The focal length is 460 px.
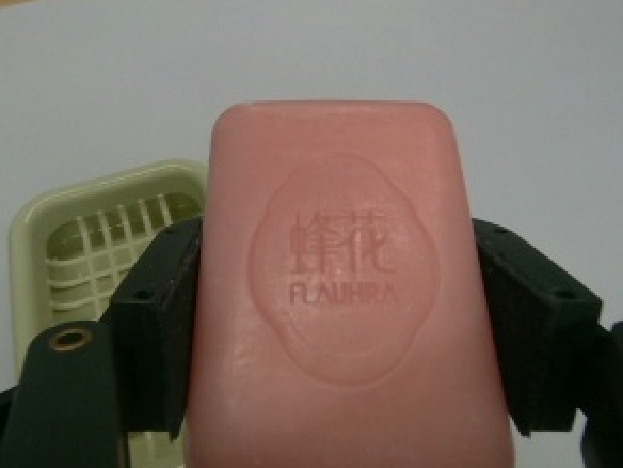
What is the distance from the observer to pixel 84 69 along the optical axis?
26.6 cm

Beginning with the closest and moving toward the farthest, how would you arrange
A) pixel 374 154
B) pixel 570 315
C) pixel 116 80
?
pixel 570 315, pixel 374 154, pixel 116 80

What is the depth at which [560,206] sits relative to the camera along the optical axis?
23.9 centimetres

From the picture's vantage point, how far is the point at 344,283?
0.080 meters

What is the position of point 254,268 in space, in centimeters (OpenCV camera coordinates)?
(-1.0, 0.6, 8.1)

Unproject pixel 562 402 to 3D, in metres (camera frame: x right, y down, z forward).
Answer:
(0.039, 0.026, 0.076)

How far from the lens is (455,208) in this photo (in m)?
0.089

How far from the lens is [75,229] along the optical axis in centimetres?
18.6

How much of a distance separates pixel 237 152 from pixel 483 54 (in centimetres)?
26.4

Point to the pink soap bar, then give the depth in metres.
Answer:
[348,289], 0.080 metres

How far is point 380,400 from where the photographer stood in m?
0.073

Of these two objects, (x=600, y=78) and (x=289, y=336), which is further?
(x=600, y=78)

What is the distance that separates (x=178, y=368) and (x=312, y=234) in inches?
1.27

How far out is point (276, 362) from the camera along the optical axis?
0.244 ft

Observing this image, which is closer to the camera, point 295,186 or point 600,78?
point 295,186

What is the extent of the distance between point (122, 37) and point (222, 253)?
261mm

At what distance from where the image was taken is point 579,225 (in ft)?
0.767

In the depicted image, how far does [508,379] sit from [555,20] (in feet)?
1.087
